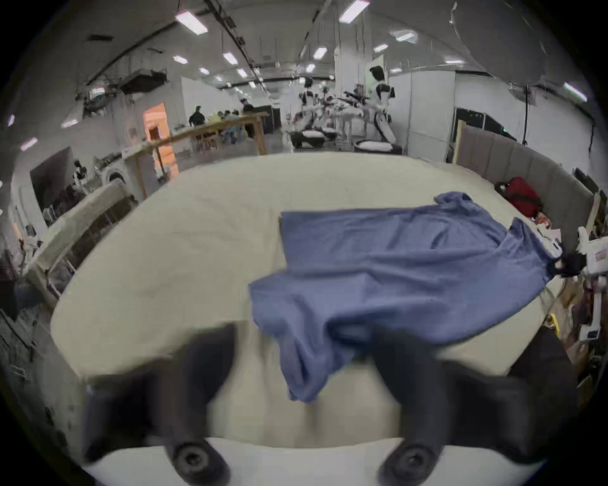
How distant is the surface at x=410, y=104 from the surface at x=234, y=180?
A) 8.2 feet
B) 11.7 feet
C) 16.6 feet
B)
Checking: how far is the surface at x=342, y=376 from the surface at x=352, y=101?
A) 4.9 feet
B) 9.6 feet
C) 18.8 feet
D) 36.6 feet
B)
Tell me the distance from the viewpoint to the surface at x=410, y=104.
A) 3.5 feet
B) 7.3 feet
B)
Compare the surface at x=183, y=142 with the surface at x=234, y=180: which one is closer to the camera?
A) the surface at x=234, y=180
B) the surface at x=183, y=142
A)
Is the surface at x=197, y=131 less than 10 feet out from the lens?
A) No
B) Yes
B)
